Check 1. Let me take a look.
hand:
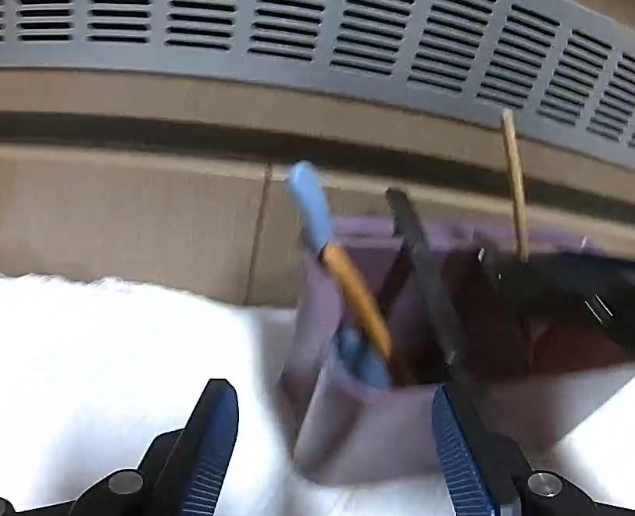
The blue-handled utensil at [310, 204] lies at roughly 0.181 m from the camera.
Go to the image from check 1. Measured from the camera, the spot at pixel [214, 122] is 0.221 m away.
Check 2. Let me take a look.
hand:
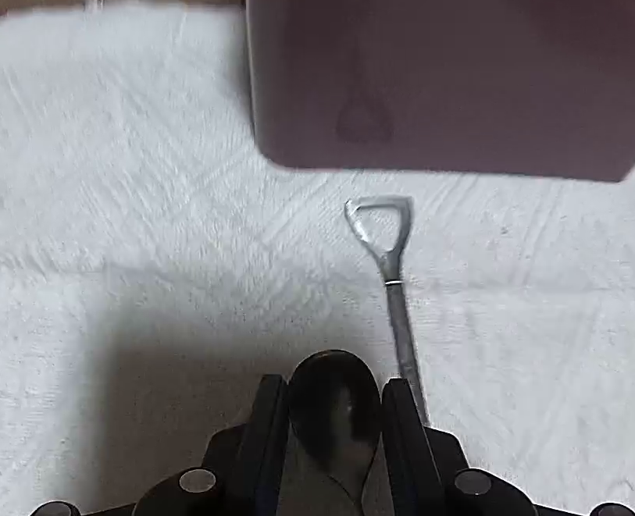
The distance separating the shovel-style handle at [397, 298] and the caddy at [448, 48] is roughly 0.082 m.
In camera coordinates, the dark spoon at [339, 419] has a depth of 0.112 m.
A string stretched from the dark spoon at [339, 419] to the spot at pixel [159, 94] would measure 0.157 m.
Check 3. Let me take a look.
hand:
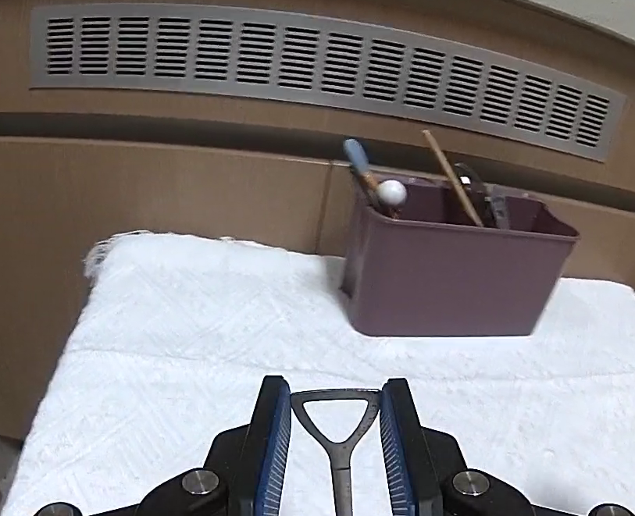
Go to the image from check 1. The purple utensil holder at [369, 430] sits 0.178 m from the camera.
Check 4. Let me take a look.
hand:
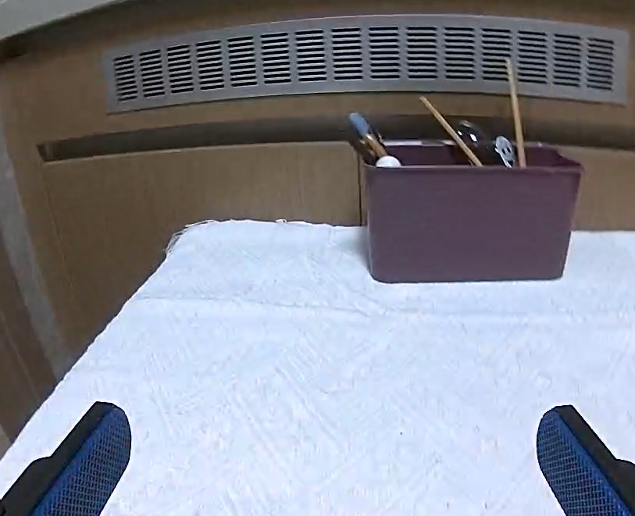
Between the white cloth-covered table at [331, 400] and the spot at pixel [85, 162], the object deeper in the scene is the spot at pixel [85, 162].
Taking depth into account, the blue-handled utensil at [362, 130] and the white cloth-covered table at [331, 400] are 0.241 m apart.
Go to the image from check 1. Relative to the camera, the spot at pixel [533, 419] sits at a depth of 0.210 m.
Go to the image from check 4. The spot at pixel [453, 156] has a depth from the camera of 0.426 m.
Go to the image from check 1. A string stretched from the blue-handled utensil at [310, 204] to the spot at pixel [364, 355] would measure 0.065 m.
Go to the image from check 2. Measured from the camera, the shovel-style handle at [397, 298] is 0.154 m away.
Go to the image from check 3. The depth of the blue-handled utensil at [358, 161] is 0.369 m.
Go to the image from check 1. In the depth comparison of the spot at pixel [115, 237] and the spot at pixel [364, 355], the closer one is the spot at pixel [364, 355].
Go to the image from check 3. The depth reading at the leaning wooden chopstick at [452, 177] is 0.385 m.
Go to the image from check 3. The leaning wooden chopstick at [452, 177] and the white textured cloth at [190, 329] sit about 0.242 m from each other.
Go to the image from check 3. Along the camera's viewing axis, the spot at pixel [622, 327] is 0.432 m out.
